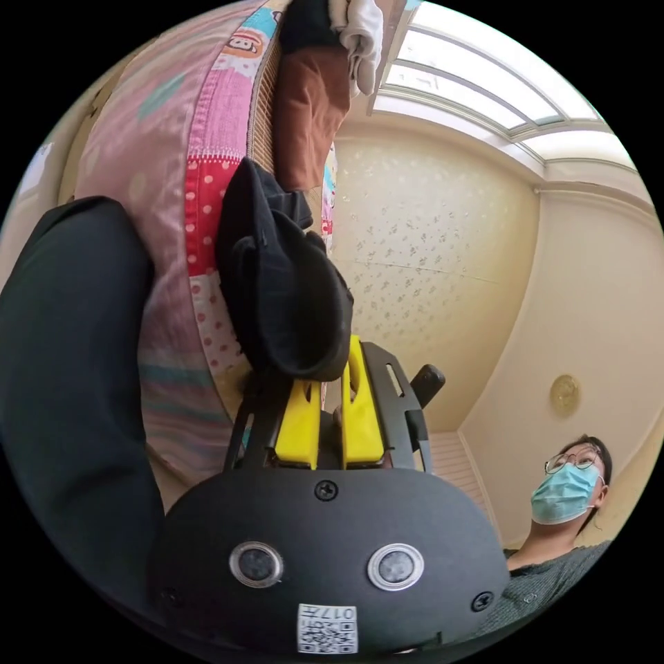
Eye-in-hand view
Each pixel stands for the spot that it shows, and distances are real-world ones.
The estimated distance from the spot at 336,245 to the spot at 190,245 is 5.4 feet.
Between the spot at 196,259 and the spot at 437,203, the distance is 6.4 feet.
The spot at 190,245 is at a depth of 0.5 feet.
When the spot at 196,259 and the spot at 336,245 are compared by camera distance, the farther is the spot at 336,245.
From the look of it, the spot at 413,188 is 4.3 feet from the camera.
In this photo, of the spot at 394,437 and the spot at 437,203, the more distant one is the spot at 437,203.
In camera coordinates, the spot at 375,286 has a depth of 5.8 feet.
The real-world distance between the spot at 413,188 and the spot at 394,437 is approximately 6.4 feet.
